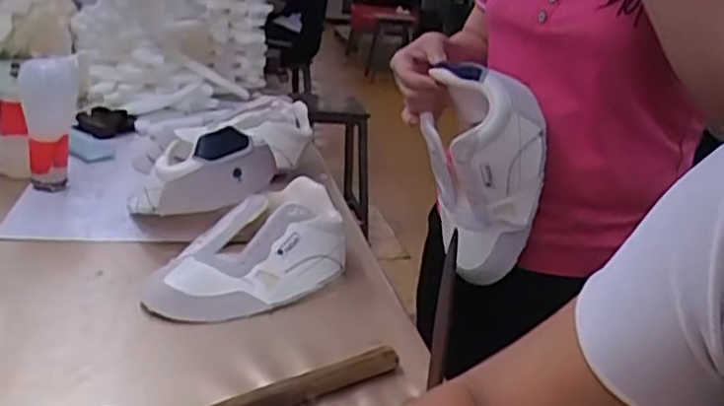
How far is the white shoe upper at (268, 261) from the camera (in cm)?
77.2
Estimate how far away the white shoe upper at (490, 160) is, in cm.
78.1
